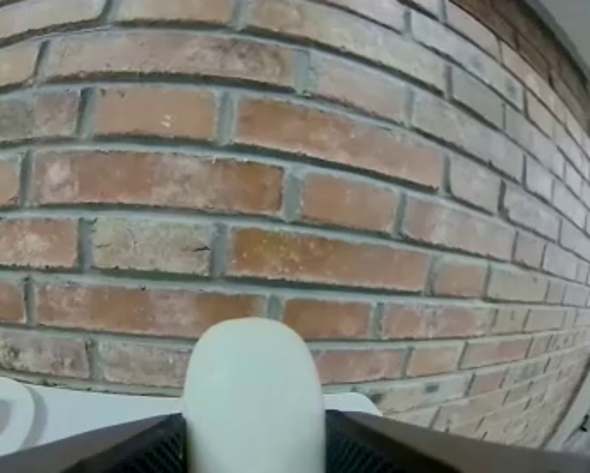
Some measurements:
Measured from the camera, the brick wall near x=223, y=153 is 0.217 metres away.
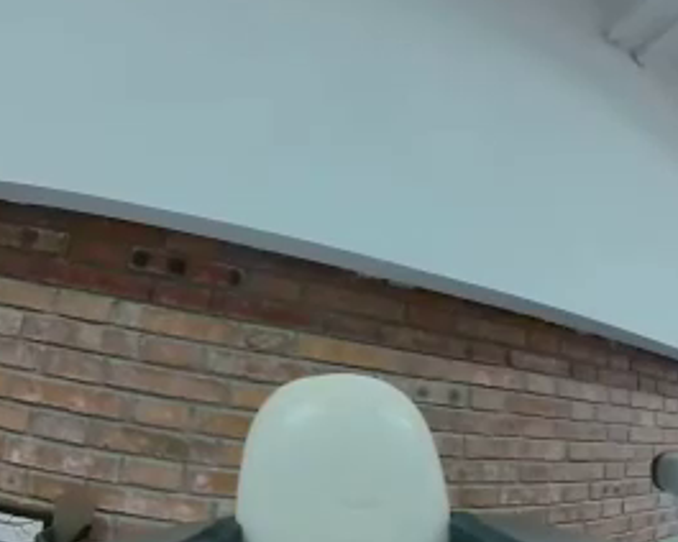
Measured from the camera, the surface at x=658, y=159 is 1.242 metres away.
